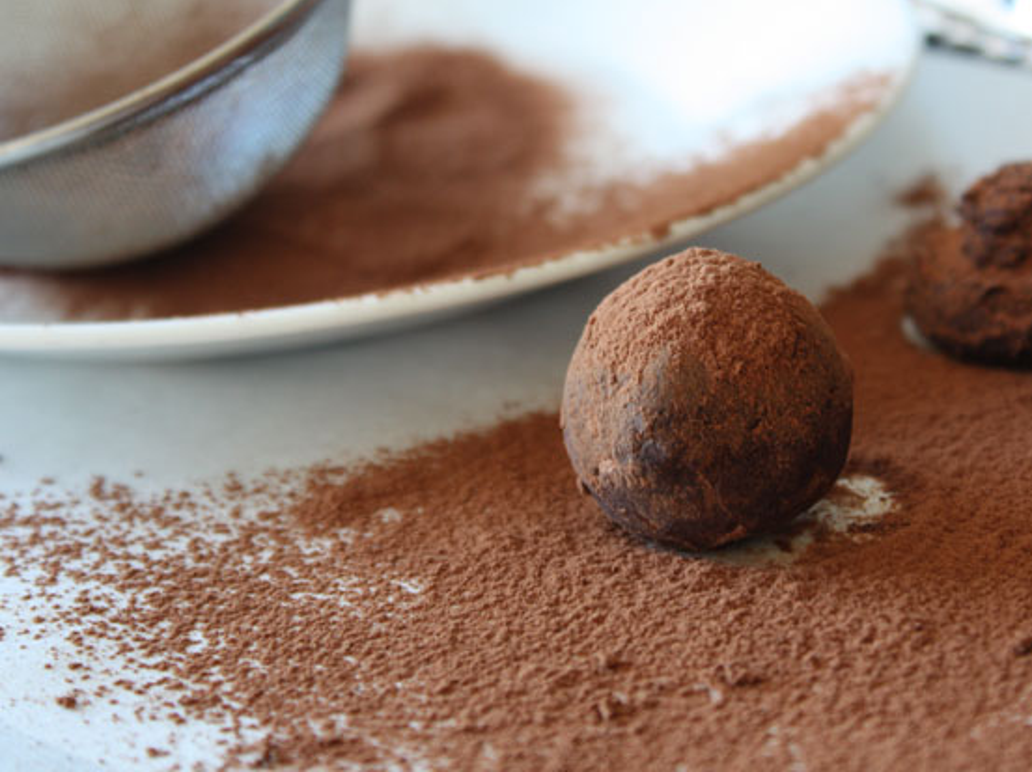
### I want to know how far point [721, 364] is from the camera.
20.4 cm

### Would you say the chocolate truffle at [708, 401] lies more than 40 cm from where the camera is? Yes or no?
no

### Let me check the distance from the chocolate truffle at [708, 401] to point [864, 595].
2.4 cm

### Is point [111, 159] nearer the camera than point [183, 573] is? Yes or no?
no

